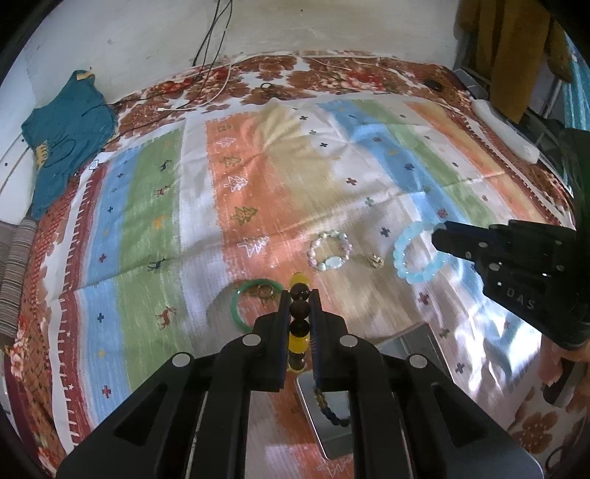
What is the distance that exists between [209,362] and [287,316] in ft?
0.134

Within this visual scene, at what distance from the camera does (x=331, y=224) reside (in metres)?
0.331

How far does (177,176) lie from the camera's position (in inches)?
14.97

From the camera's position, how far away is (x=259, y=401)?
0.200m

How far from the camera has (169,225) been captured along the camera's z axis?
1.050 ft

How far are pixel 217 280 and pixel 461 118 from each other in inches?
39.14

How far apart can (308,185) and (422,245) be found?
0.692 feet

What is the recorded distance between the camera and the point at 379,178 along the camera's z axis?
38.9cm

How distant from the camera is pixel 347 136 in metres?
0.461

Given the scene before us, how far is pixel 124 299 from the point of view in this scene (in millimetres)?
251

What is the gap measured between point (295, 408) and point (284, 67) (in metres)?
0.943

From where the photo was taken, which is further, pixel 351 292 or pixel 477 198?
pixel 477 198

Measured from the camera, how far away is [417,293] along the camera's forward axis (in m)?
0.277

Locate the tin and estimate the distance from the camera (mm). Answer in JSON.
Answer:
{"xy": [324, 412], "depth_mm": 198}

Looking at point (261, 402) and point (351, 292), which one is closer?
point (261, 402)

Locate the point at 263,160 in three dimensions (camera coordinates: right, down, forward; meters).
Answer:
(-0.069, -0.156, 0.407)

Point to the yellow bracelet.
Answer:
(298,317)

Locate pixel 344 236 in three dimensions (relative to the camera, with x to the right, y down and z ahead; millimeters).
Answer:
(66, -9, 323)

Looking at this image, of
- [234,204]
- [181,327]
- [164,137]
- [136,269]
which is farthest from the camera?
[164,137]
